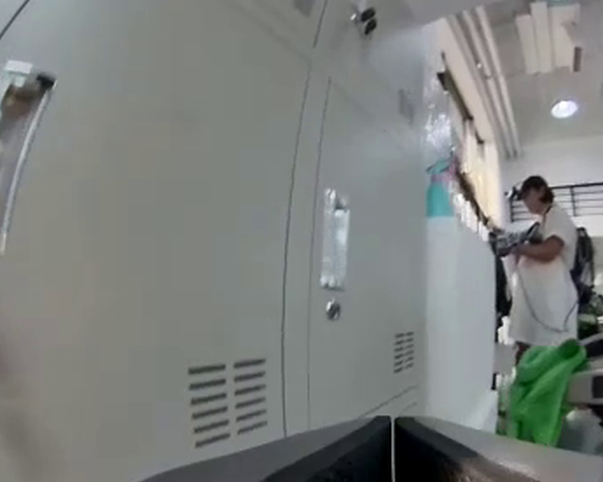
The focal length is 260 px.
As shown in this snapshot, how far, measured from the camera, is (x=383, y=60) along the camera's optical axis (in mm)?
431

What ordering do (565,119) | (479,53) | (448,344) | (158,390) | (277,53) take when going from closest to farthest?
1. (158,390)
2. (277,53)
3. (448,344)
4. (479,53)
5. (565,119)

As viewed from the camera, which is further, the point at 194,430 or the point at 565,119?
the point at 565,119

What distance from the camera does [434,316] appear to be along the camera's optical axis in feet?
1.501

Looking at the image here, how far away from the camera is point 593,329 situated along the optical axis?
0.830m

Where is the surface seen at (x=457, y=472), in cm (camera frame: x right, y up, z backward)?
(4.0, -6.6, -4.8)

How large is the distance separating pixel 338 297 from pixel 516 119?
6.579m

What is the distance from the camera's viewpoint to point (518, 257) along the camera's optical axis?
1.211 meters

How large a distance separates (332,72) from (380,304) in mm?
317

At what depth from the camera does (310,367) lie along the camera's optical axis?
0.804 feet

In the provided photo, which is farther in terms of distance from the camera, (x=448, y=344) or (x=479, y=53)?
(x=479, y=53)

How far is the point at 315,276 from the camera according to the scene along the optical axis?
271mm

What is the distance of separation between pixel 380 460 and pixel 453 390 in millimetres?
478

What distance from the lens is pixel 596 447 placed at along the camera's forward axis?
0.542 m

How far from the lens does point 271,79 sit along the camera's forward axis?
262 mm

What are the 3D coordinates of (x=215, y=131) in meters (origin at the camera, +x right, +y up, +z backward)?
(-0.071, 0.088, -0.220)

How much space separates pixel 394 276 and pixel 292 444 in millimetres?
335

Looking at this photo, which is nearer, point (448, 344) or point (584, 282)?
point (448, 344)

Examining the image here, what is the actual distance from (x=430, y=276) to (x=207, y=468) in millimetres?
501

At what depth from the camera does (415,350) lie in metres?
0.397

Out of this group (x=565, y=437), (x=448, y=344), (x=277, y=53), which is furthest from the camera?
(x=565, y=437)

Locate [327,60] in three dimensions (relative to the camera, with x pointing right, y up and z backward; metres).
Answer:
(0.021, 0.236, -0.324)

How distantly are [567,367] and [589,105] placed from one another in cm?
681.6
